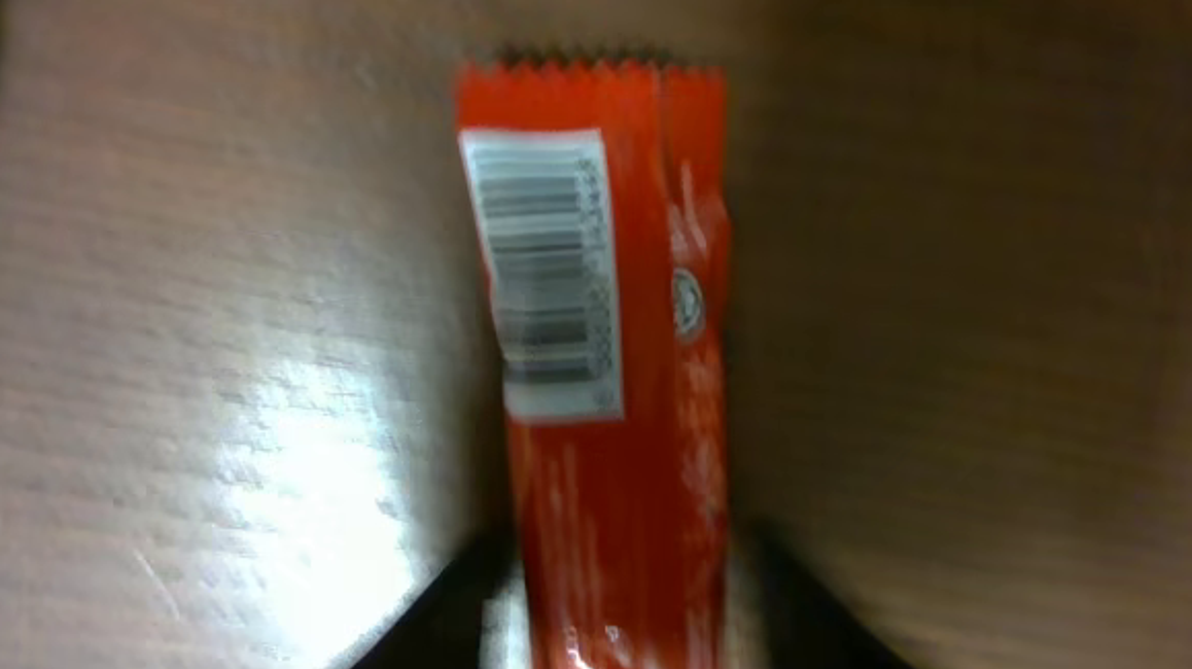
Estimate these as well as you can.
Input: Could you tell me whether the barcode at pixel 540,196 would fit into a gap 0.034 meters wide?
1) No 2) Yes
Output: 2
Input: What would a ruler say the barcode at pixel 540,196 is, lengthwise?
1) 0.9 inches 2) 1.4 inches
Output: 2
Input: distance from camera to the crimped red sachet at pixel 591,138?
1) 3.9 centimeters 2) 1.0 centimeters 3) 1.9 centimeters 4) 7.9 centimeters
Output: 4
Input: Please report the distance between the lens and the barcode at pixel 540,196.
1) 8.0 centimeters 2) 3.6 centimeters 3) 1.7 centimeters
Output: 1
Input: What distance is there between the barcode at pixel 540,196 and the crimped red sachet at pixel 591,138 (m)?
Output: 0.009 meters
